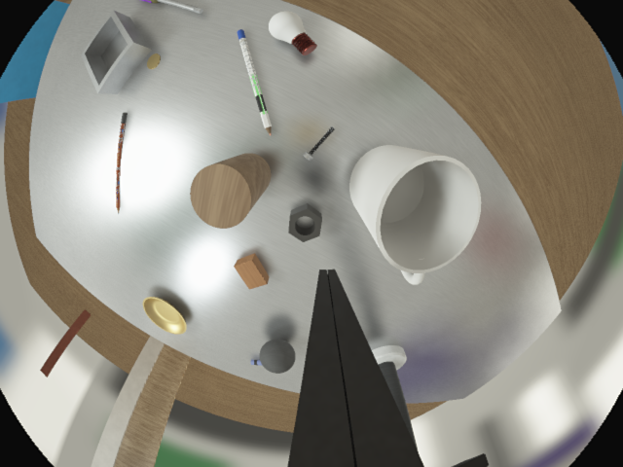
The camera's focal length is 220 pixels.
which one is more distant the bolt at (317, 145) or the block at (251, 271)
the block
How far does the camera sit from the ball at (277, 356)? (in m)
0.273 m
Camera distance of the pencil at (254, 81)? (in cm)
16.1 cm
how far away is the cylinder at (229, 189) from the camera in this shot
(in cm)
13.3 cm
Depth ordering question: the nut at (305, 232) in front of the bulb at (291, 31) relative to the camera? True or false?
false
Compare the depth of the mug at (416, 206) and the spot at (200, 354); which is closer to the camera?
the mug at (416, 206)
